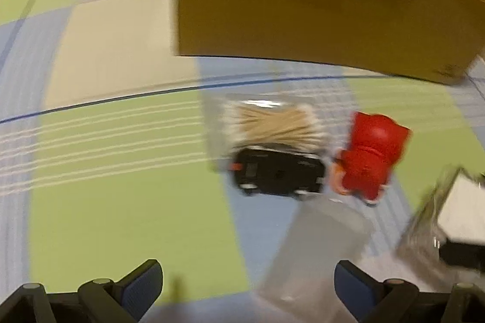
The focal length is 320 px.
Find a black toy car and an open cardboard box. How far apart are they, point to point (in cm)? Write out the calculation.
Black toy car: at (280, 171), depth ≈ 21.8 cm
Open cardboard box: at (323, 7), depth ≈ 23.6 cm
Offset in the image plane ≈ 14.6 cm
Depth offset = 23.6 - 21.8 = 1.8 cm
Total distance = √(offset in the image plane² + depth offset²) = √(14.6² + 1.8²) = 14.7 cm
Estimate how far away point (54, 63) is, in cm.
25.9
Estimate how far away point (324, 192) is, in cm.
23.7
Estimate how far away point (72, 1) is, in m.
0.305
